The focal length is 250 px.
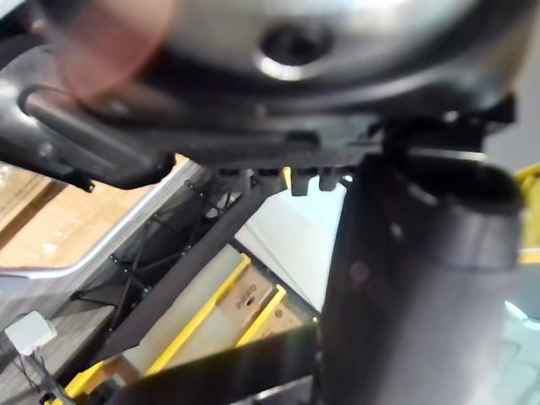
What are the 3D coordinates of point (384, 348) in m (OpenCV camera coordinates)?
(0.024, 0.031, 0.060)

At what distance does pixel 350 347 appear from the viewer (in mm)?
69

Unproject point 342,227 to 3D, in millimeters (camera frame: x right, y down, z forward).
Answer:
(16, 3, 69)

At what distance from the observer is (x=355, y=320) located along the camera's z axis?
66 millimetres

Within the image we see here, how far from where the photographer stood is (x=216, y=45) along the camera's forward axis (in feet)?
0.132

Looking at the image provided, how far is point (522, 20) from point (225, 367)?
0.437 ft

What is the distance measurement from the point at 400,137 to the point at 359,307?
41 millimetres

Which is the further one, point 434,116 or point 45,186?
point 45,186

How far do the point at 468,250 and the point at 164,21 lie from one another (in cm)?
6.4

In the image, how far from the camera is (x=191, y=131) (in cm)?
5.4

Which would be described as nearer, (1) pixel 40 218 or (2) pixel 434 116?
(2) pixel 434 116

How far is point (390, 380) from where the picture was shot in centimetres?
6.3

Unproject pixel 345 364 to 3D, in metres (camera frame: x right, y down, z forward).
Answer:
(0.018, 0.041, 0.072)

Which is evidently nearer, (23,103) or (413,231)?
(413,231)

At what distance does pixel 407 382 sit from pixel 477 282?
0.102ft

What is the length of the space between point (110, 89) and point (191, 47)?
0.65 inches

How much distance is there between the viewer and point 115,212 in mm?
549

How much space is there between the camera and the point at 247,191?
10.0 cm

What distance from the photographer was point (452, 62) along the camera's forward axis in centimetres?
4.1

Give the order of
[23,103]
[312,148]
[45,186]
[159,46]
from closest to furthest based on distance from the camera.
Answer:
[159,46]
[312,148]
[23,103]
[45,186]

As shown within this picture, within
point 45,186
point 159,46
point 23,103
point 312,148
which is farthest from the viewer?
point 45,186

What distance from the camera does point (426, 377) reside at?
6.0cm
